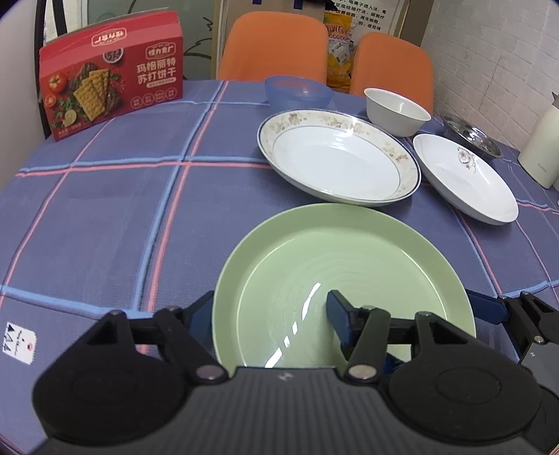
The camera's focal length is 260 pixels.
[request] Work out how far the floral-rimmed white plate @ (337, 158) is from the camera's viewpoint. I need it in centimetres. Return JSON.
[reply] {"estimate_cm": 27.8}
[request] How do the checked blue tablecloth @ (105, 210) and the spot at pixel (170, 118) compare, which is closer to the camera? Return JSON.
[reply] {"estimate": "checked blue tablecloth @ (105, 210)"}
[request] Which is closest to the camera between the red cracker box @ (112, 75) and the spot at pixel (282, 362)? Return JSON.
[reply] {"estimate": "spot at pixel (282, 362)"}
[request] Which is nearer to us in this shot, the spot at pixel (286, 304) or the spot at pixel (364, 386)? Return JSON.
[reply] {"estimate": "spot at pixel (364, 386)"}
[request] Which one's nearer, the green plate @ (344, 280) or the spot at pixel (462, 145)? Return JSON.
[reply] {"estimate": "green plate @ (344, 280)"}
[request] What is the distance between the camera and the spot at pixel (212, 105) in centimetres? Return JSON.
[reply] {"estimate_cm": 34.2}
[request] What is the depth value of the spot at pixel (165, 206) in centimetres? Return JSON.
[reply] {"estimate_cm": 20.2}
